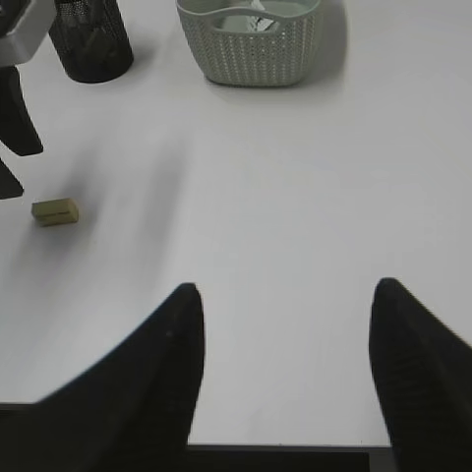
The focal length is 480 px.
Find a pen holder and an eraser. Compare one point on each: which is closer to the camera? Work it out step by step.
Pen holder: pixel (90, 40), depth ≈ 50.7 cm
Eraser: pixel (55, 210), depth ≈ 40.5 cm
Comparison: 40.5 < 50.7
Answer: eraser
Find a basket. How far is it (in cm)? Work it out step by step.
Pixel: (248, 44)
Edges: (188, 43), (319, 43)
Size in pixels = 319 − 188 = 131 px
Actual size ≈ 13.4 cm
Distance from the camera = focal length × actual size ÷ size in pixels = 480 × 13.4 ÷ 131 = 49.1 cm
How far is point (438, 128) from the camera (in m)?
0.48
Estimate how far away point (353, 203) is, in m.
0.42
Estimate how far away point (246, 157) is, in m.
0.46
